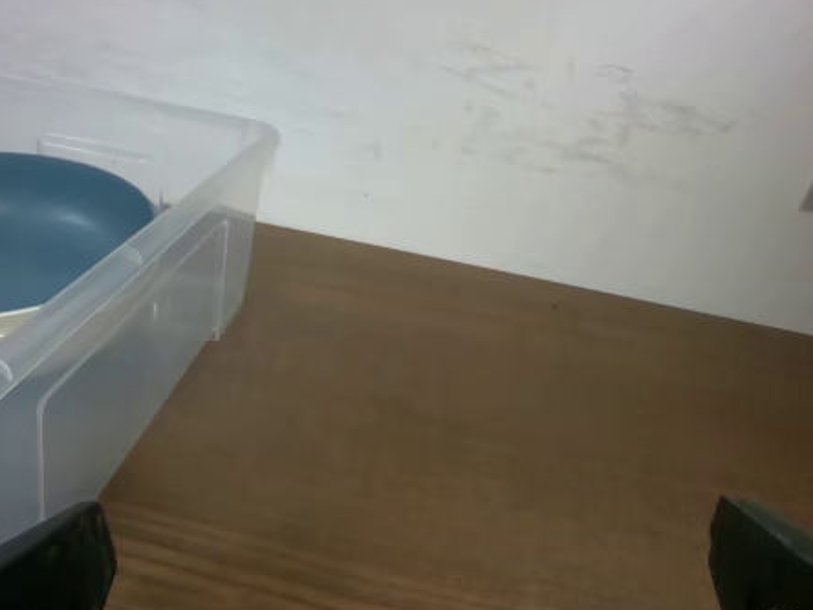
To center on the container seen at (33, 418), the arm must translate left.
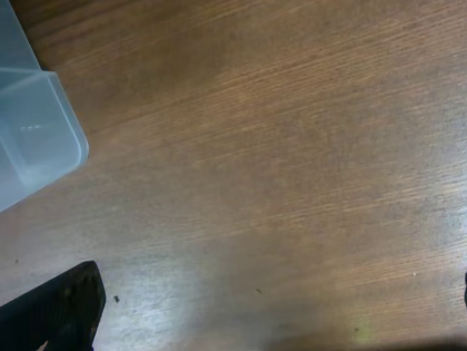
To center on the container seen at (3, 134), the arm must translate left.
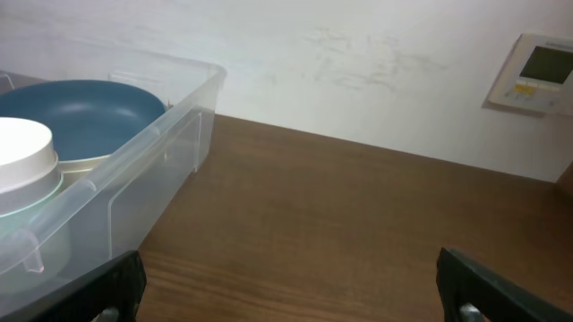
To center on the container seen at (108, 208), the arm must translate left.
